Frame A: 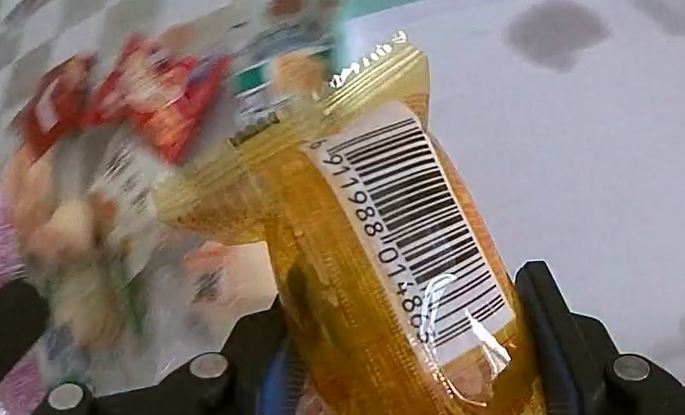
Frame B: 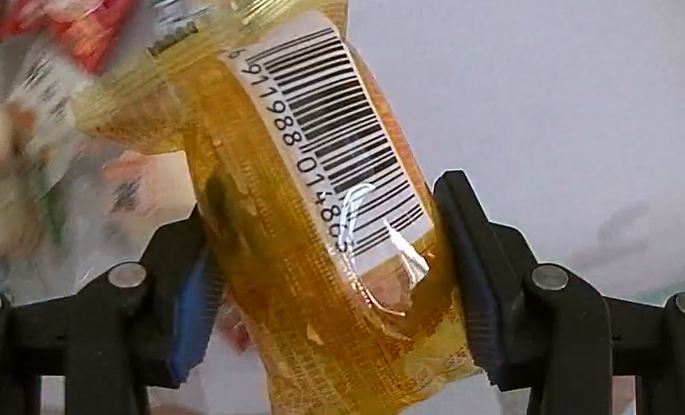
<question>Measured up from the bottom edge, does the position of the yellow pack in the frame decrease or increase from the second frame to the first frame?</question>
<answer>decrease</answer>
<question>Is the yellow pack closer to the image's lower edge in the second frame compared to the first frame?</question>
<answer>no</answer>
